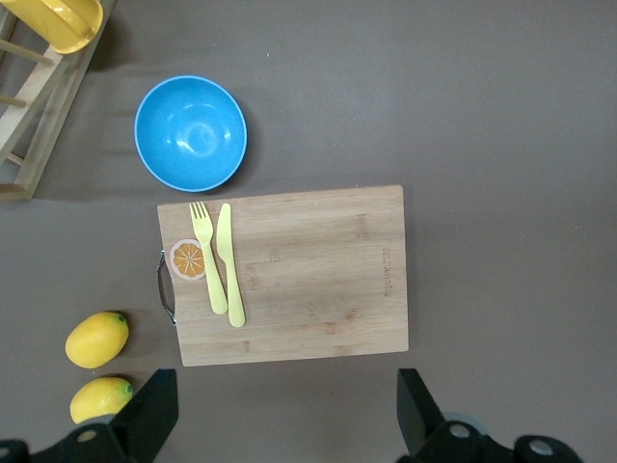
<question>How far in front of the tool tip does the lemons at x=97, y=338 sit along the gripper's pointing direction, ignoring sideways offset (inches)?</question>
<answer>About 12.6 inches.</answer>
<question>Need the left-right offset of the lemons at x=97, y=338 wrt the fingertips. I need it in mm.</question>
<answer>Left: 275 millimetres.</answer>
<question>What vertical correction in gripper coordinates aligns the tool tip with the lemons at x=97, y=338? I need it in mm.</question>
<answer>Down: 103 millimetres.</answer>
